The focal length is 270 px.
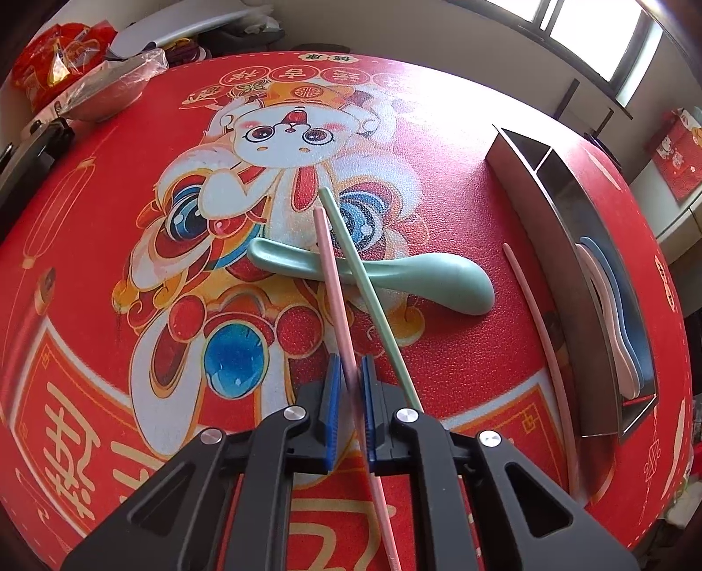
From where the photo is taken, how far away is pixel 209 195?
170 millimetres

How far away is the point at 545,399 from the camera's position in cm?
13.1

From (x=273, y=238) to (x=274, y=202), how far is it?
3.1cm

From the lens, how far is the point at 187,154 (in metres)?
0.190

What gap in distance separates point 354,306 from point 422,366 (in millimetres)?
49

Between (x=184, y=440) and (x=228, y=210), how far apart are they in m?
0.143

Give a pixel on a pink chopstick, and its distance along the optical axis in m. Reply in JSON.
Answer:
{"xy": [334, 290], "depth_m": 0.132}

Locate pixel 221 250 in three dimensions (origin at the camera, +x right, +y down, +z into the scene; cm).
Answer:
(-7.8, -2.2, 15.1)

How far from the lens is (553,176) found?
0.723 ft

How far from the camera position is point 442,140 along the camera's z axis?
0.772ft

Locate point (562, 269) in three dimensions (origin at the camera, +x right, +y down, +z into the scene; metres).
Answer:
(0.153, -0.013, 0.153)

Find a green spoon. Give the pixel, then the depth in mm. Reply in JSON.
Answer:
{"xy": [396, 275], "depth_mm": 143}

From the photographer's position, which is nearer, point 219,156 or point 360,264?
point 360,264

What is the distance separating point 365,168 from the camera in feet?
0.649

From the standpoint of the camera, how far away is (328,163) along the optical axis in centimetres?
19.6

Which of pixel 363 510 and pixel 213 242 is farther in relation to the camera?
pixel 213 242

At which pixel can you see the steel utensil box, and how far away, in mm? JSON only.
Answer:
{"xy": [568, 246], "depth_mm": 144}

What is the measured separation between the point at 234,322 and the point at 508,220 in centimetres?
21.4

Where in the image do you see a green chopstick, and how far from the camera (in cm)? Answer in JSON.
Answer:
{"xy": [365, 290], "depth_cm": 13.0}

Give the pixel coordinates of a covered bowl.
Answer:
(105, 94)

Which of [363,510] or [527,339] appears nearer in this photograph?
[363,510]

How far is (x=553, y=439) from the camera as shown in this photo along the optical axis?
0.388ft
